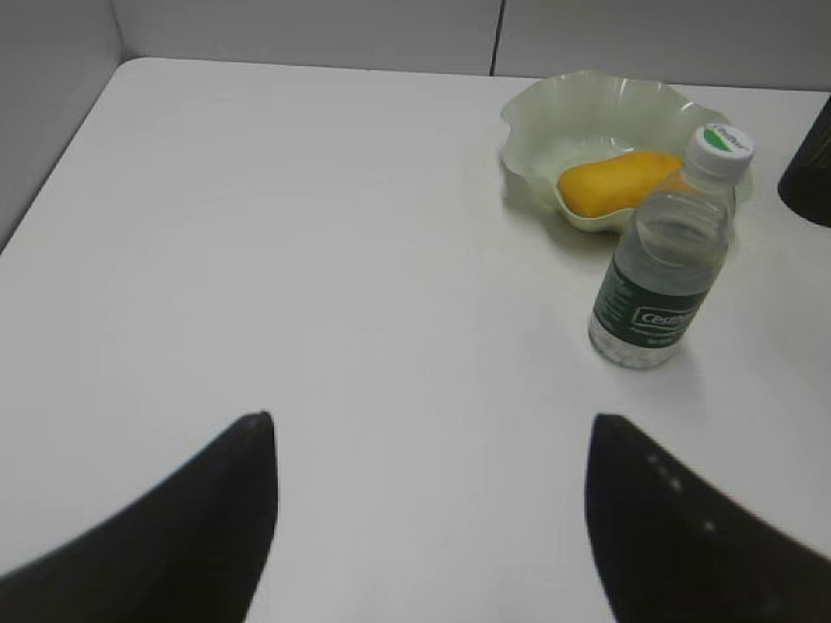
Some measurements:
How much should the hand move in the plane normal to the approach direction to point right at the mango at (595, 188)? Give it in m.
Right by 0.137 meters and down by 0.035 meters
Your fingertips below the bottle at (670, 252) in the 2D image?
Yes
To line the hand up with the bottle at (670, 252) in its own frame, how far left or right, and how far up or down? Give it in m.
Right by 0.141 meters and down by 0.039 meters
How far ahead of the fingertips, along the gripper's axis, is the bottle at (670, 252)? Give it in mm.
About 248 millimeters
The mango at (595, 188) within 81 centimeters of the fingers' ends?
Yes
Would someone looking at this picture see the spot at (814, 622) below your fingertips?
Yes
